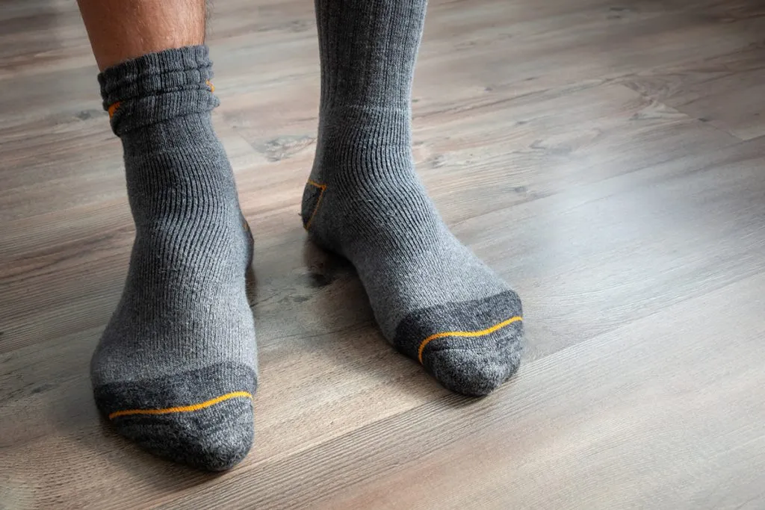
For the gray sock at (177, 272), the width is 8.4 cm.
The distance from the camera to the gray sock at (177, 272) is 81.8 cm.
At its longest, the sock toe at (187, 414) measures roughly 10.1 cm.
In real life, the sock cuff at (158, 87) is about 7.8 cm long.
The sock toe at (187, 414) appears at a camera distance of 76.3 cm.
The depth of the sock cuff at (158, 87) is 80.6 cm.
